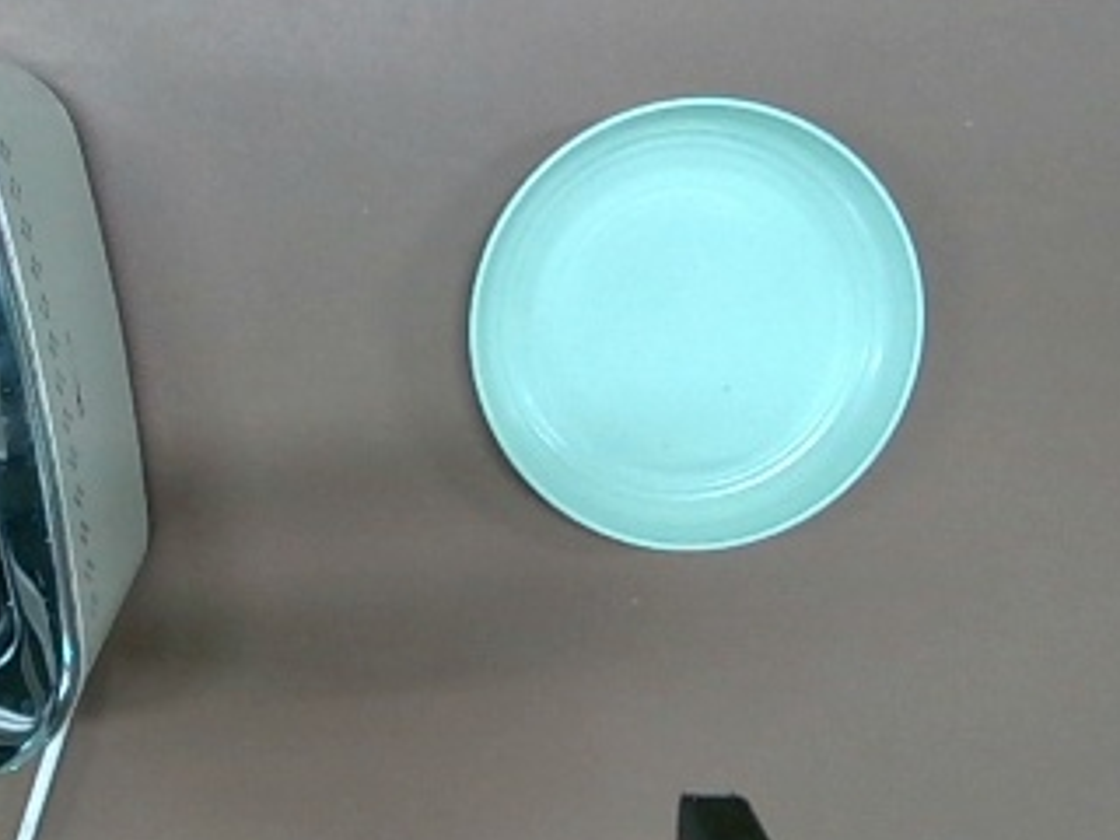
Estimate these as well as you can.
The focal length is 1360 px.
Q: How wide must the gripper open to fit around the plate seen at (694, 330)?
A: I'd put it at 19.8 cm.
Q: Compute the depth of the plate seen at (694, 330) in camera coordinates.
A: Around 60.6 cm.
